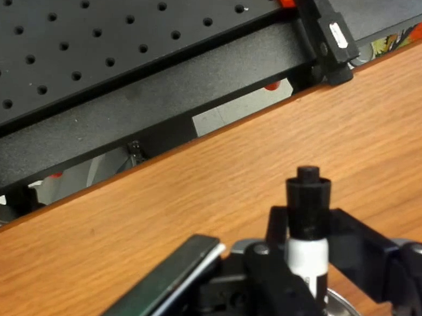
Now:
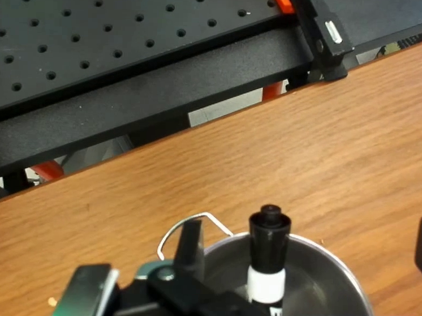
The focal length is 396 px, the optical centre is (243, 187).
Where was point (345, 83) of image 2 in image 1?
[350, 87]
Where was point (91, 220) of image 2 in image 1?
[97, 245]
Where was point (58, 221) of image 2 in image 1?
[64, 248]
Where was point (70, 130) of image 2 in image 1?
[67, 147]
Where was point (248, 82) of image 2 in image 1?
[250, 84]
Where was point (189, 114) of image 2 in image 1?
[189, 120]
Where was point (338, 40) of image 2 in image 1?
[343, 45]
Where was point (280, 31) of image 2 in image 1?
[281, 26]
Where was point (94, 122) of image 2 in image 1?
[91, 136]
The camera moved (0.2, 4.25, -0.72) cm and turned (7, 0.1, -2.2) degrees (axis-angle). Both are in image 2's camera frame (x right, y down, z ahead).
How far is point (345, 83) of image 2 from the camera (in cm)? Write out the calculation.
Same point in image 1: (350, 87)
Lens distortion: small
Corrected for the turn = (350, 87) rotated by (-7, -0.1, 2.2) degrees = (350, 141)
Disparity in y = 141 - 83 = 58 px
Pixels from centre = 141 - 187 = -46 px
Depth = (focal length * move down - pixels from centre * move ahead) / disparity = (396 * 4.25 - (-46) * (-0.72)) / 58 = (1683 - 33.12) / 58 = 1649.88 / 58 = 28.4 cm
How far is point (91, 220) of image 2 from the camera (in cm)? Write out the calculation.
Same point in image 1: (97, 245)
Lens distortion: small
Corrected for the turn = (97, 245) rotated by (-7, -0.1, 2.2) degrees = (89, 290)
Disparity in y = 290 - 220 = 70 px
Pixels from centre = 290 - 187 = 103 px
Depth = (focal length * move down - pixels from centre * move ahead) / disparity = (396 * 4.25 - 103 * (-0.72)) / 70 = (1683 - (-74.16)) / 70 = 1757.16 / 70 = 25.1 cm
